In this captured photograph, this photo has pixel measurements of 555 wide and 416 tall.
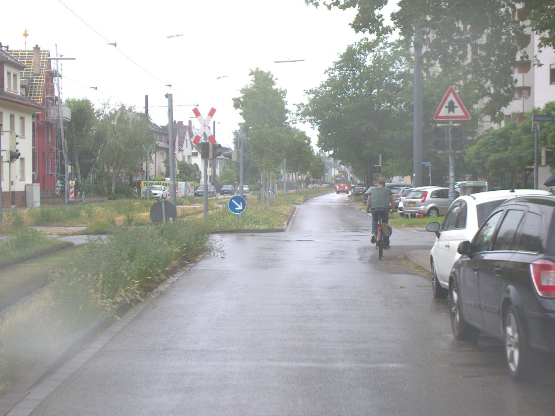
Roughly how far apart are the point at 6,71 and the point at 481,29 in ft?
160

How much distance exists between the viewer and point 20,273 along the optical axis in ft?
62.2

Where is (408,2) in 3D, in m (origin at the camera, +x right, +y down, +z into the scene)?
(3.24, -5.07, 29.45)

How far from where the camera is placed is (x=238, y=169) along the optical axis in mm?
38657

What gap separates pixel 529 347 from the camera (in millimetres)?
9193

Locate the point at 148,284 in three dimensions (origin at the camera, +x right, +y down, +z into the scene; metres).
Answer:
(-1.76, 1.03, 16.19)

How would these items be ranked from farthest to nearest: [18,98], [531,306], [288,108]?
[18,98] > [288,108] > [531,306]

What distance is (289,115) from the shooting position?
52.3 meters

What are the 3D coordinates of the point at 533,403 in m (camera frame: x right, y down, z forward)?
(1.85, 1.40, 8.60)

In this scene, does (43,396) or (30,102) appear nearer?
(43,396)

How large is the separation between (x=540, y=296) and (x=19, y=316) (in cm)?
609

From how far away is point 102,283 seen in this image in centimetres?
1266

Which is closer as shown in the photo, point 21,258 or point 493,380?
point 493,380

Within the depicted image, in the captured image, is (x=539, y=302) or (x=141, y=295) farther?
(x=141, y=295)

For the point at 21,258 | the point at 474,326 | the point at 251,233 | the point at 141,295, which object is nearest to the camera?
the point at 474,326

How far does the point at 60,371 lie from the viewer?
31.7 feet

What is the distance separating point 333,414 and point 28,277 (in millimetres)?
10987

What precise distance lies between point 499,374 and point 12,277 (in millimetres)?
10134

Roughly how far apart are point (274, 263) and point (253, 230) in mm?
1608

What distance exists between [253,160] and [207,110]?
14.9ft

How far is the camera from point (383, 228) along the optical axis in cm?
2584

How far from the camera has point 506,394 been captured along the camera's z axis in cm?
879

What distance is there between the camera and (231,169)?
39130 millimetres
